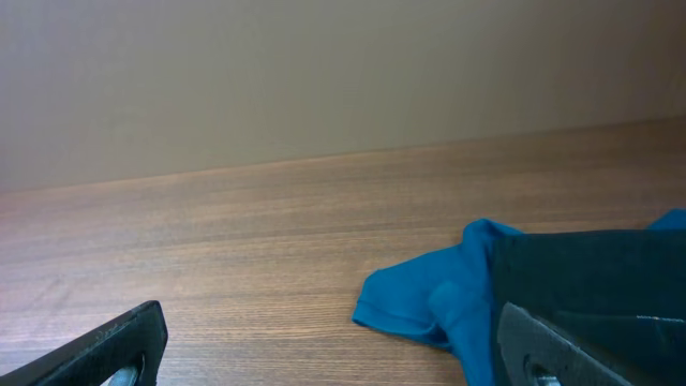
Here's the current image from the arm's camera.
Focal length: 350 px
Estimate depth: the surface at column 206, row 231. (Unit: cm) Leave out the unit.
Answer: 48.2
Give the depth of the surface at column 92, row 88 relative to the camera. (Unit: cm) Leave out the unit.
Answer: 59.5
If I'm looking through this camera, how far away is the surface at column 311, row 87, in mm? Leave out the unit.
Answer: 581
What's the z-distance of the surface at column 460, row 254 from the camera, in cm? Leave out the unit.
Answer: 35.8
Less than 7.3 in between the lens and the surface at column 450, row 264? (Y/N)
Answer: N.
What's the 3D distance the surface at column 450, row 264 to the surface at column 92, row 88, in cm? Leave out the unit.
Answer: 64.3
